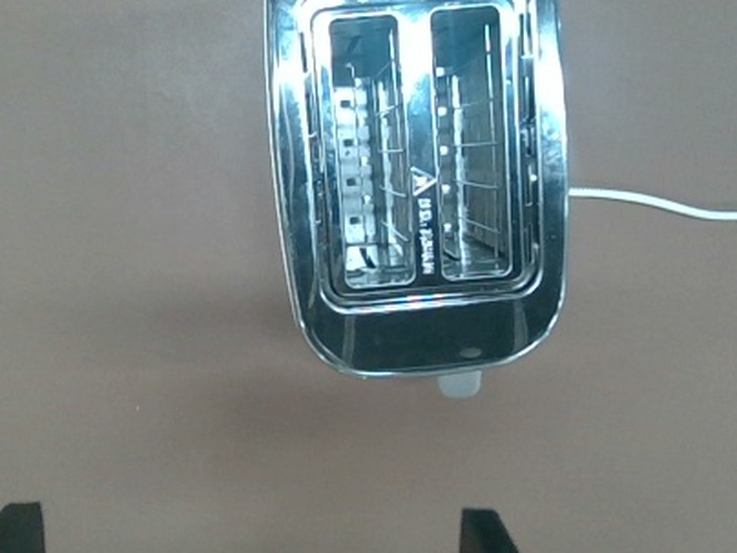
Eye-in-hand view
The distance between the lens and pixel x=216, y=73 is 53.0 centimeters.
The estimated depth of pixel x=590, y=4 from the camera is 55.0 centimeters.
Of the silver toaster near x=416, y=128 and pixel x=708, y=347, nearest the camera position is the silver toaster near x=416, y=128.
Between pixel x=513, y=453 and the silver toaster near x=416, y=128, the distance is 33.8 centimeters.
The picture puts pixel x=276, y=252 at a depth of 55.7 centimeters.
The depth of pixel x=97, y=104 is 52.5 centimeters.
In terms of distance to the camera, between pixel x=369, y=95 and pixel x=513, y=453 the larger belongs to pixel x=513, y=453.
